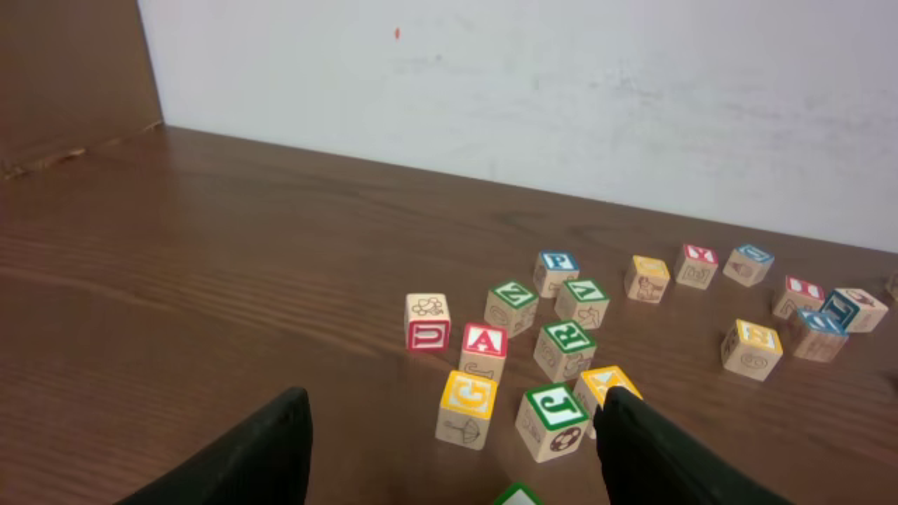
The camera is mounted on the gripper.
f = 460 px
### After turning this image a quarter turn clockwise, is the cube at x=566, y=345 above or below the wooden block at x=749, y=348?
above

### Of left or right, which half of the picture contains the wooden block at x=749, y=348?
right

